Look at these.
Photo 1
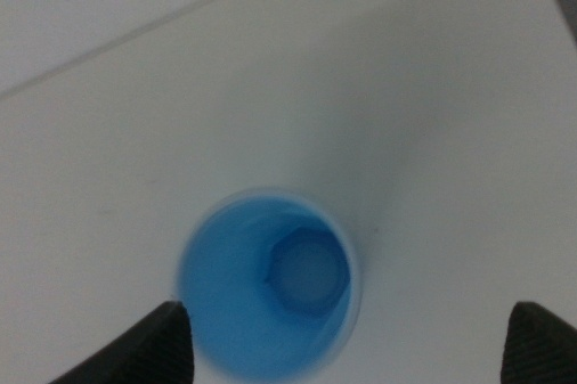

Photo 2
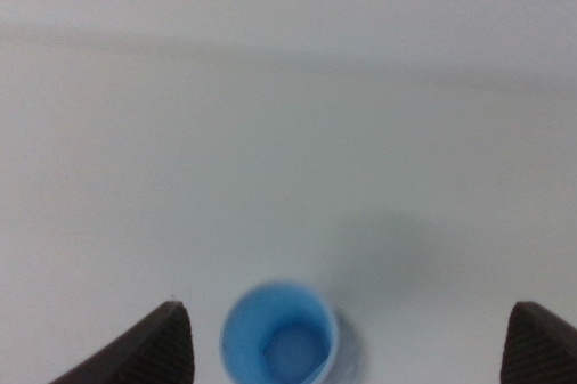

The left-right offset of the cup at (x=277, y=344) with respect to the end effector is 3.5 cm to the left.
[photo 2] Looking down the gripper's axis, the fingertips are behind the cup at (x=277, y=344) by 21.2 cm.
